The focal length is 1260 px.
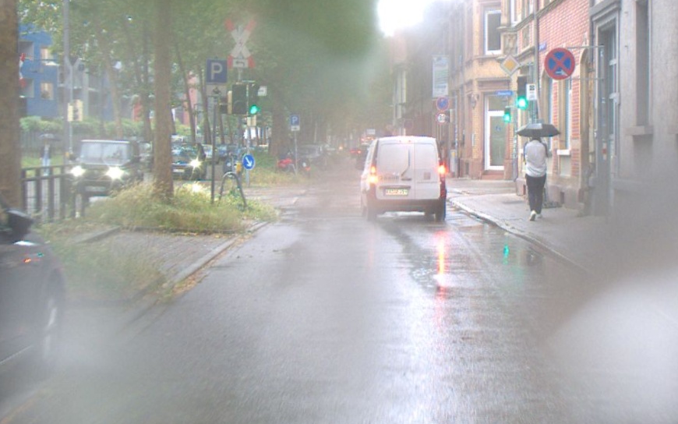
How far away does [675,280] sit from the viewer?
13.9 metres

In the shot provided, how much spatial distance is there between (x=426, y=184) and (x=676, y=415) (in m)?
19.7

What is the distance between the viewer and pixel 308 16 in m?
58.0

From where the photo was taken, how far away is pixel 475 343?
1001 centimetres

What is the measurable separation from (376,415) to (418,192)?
65.4ft

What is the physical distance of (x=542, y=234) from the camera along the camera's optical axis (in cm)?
2100

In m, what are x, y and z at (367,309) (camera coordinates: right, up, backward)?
(0.28, -0.88, -12.13)

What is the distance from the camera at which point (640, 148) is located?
2147cm

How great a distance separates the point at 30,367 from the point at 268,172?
49048 mm

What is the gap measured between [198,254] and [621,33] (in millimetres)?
9738

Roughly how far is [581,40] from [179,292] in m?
16.6

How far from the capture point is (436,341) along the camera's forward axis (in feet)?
33.4

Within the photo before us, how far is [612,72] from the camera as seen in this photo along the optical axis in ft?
81.7

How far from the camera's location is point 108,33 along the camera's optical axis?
69805mm

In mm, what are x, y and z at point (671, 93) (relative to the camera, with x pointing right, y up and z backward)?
(5167, 1745, -19258)

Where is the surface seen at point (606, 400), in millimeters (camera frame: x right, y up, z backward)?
(1670, -1119, -7819)

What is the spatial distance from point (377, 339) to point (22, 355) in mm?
3332

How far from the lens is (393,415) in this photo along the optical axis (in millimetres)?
7286
